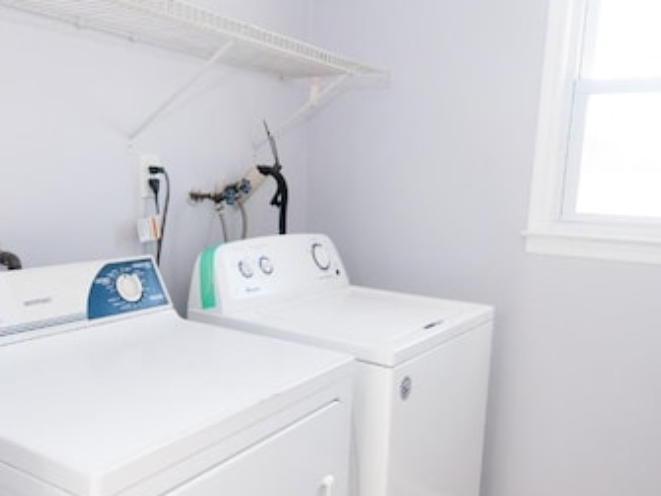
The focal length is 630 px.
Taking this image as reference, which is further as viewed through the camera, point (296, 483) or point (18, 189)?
point (18, 189)

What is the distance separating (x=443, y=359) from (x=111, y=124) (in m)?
1.17

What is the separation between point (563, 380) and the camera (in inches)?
90.7

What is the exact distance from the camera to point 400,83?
99.3 inches

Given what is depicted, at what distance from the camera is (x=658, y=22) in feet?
7.15

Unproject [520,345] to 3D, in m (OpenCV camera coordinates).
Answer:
(0.71, 0.37, 2.36)

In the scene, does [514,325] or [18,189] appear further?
[514,325]

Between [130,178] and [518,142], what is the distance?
1.36 m

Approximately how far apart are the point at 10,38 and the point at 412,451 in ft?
4.79

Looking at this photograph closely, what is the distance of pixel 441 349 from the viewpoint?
1.74 meters

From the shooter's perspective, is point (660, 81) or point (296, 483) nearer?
point (296, 483)

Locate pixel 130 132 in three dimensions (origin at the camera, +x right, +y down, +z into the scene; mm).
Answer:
(-606, -345, 1877)

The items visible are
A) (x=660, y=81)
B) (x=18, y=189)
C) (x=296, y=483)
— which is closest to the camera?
(x=296, y=483)

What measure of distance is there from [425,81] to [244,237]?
0.92m

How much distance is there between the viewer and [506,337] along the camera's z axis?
93.9 inches

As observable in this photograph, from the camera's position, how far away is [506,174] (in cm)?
233

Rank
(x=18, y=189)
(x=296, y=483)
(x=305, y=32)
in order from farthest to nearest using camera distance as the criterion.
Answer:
1. (x=305, y=32)
2. (x=18, y=189)
3. (x=296, y=483)

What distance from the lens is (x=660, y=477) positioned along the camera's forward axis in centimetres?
218

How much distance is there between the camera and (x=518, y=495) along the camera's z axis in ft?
7.91

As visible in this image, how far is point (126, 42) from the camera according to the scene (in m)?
1.83

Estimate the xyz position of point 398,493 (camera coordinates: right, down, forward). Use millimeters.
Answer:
(174, 637, 1604)

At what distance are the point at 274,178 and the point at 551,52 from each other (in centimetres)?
107

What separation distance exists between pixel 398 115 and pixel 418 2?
1.38 ft
